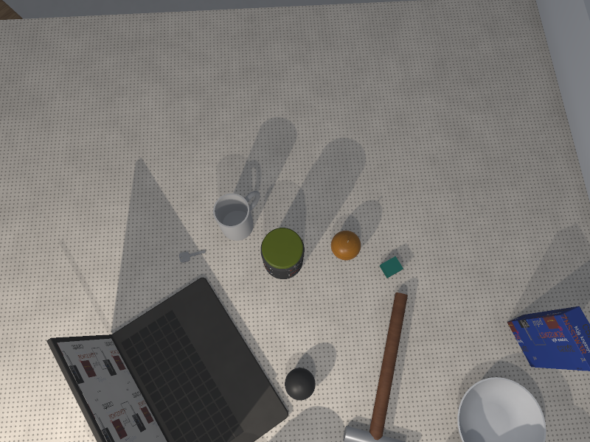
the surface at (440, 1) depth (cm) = 109.7
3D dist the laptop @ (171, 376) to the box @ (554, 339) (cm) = 68.0
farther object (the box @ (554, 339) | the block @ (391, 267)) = block
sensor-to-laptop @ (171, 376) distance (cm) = 83.2
